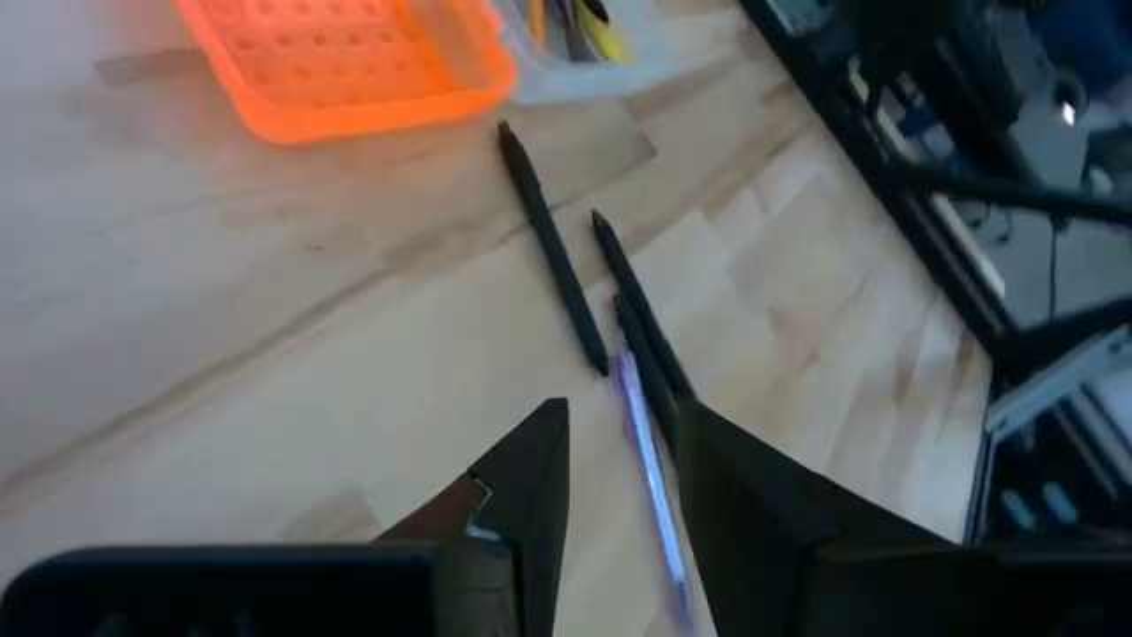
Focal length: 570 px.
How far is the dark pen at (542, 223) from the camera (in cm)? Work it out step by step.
Physical size ~ 15.1 cm
Opposite edges: (501, 122), (605, 374)
Size in pixels = sqrt((605 - 501)**2 + (374 - 122)**2) = 273 px
Depth = focal length * physical size / size in pixels = 570 * 15.1 / 273 = 31.5 cm
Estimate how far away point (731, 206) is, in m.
0.428
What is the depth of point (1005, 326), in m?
0.603
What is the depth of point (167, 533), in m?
0.177
